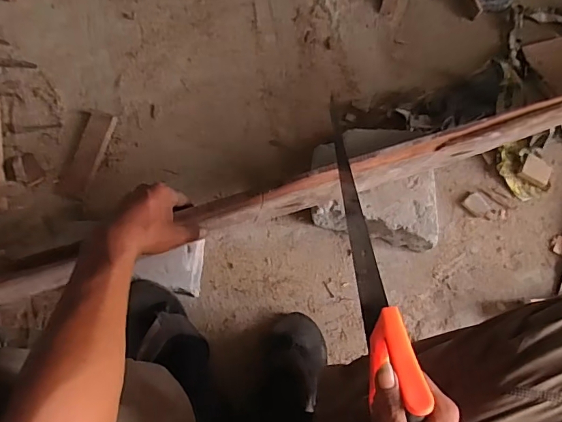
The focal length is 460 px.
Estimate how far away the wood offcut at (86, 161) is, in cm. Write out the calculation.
Opposite edges: (104, 112), (66, 198)
Physical size ≈ 15.3 cm
Apparent size = √((104 - 66)² + (198 - 112)²) = 94 px
Distance from the camera = focal length · physical size / apparent size = 460 · 15.3 / 94 = 74.9 cm
